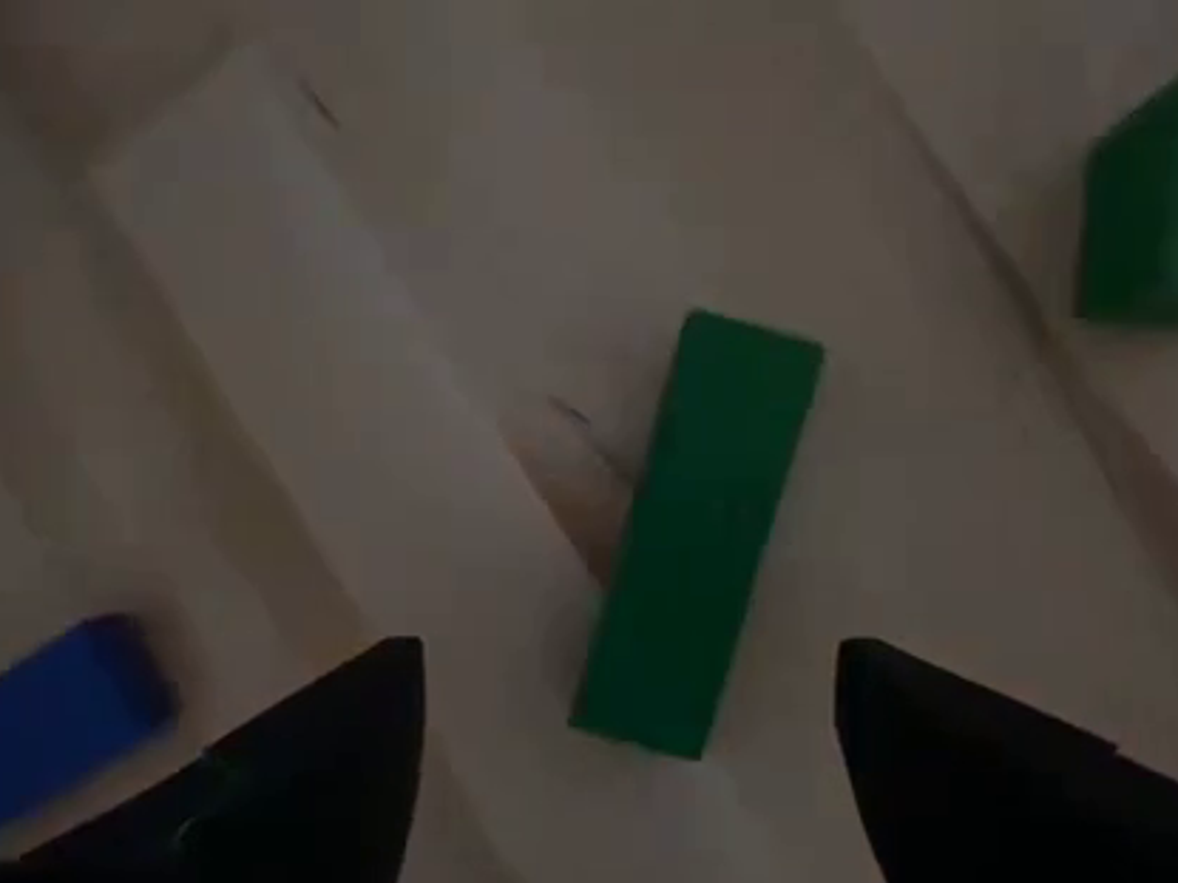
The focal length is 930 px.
> Numbering the items starting from the image's left edge, which gets number 1, the green bar or the small green block at (x=1170, y=197)?
the green bar
> Hauling the green bar over to the small green block at (x=1170, y=197), which side of the green bar is the trailing side, left or right?
left
